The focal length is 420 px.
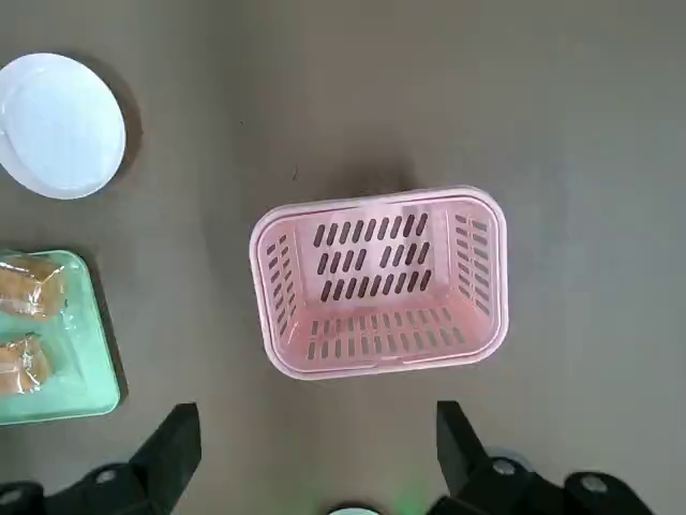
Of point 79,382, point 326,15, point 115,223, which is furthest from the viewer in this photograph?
point 79,382

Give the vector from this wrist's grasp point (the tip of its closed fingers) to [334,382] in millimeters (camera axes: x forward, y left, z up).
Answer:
(491, 6, -137)

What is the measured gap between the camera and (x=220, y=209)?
0.59 metres

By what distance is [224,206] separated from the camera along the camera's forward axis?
58.7 cm

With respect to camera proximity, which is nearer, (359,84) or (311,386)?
(359,84)

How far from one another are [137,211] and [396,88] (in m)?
0.40

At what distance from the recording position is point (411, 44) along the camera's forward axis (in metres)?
0.54

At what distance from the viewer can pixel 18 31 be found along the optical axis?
1.767 ft

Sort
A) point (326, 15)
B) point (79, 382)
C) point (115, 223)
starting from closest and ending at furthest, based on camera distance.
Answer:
point (326, 15)
point (115, 223)
point (79, 382)

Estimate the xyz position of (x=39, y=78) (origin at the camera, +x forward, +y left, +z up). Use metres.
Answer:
(0.547, 0.405, 0.239)

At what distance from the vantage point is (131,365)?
645 mm

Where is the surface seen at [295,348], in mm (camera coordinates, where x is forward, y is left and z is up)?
(514, 61, -110)

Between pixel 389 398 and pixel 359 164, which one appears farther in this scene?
pixel 389 398

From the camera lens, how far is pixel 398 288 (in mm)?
614

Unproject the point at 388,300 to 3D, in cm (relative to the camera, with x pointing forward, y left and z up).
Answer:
(61.7, -6.5, -6.2)

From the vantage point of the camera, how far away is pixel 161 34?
53.7 centimetres

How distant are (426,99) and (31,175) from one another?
0.55m

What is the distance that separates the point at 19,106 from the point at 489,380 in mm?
775

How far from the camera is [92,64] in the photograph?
54.6cm

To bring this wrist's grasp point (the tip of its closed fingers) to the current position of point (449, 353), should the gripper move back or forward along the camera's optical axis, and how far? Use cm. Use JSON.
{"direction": "forward", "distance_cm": 32.2}

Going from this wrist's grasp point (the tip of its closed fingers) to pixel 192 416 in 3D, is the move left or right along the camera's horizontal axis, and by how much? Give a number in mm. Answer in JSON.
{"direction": "left", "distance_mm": 43}

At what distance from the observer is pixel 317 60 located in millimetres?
542

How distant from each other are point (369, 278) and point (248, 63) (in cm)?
33.6

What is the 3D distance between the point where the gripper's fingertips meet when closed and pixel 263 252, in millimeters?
323

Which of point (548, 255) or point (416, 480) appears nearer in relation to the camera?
point (548, 255)

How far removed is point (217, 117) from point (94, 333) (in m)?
0.38

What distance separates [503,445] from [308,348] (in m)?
0.38
